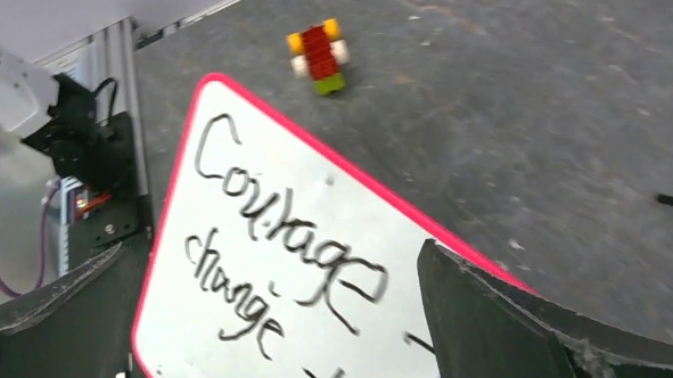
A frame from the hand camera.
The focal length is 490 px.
The distance separating the whiteboard at pixel (280, 335) from the fingertips is 20 centimeters.
